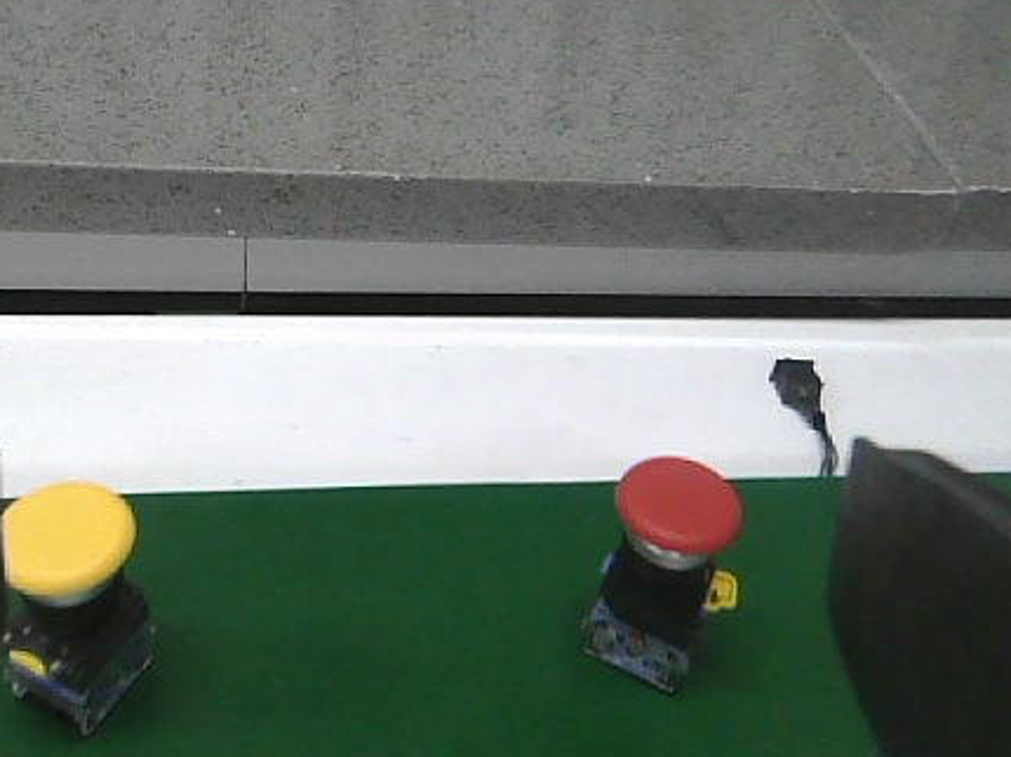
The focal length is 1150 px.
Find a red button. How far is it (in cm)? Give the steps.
Location: (678, 506)
Opposite edges: (617, 492), (741, 517)
Apparent size = √((741 - 617)² + (517 - 492)²) = 126 px
True size ≈ 3.8 cm
Depth = focal length · true size / apparent size = 1150 · 3.8 / 126 = 34.7 cm
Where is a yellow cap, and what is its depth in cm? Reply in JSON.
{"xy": [67, 534], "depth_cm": 32.8}
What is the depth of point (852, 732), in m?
0.380
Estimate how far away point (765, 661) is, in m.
0.397
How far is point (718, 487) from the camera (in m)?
0.360
